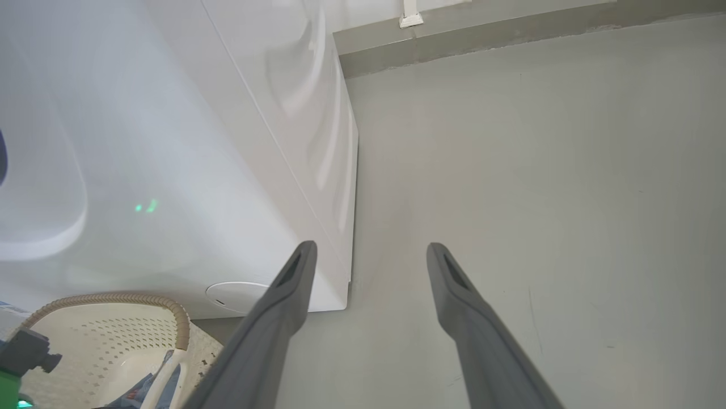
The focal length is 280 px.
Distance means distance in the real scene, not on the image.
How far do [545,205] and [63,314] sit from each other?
0.679m

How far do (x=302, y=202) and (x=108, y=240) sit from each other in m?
0.178

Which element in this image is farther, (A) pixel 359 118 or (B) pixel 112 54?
(A) pixel 359 118

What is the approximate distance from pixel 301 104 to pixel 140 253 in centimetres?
20.8

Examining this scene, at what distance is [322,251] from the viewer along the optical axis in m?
0.288

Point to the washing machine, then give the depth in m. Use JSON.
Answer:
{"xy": [198, 170], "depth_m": 0.174}

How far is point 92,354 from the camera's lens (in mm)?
377

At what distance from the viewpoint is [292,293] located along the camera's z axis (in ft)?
0.237

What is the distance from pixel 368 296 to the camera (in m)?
0.378

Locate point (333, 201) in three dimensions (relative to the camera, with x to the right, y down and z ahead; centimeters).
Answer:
(-3.7, -0.5, 35.0)

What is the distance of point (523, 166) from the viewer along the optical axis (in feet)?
1.525

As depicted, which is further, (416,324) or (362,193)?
(362,193)

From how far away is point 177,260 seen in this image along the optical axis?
263mm

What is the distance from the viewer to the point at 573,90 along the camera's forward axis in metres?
0.567

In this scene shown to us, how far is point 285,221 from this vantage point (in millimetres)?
217

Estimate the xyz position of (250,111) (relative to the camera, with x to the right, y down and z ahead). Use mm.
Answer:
(-73, -62, 180)

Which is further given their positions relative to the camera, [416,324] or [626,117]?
[626,117]

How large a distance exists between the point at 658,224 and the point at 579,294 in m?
0.157
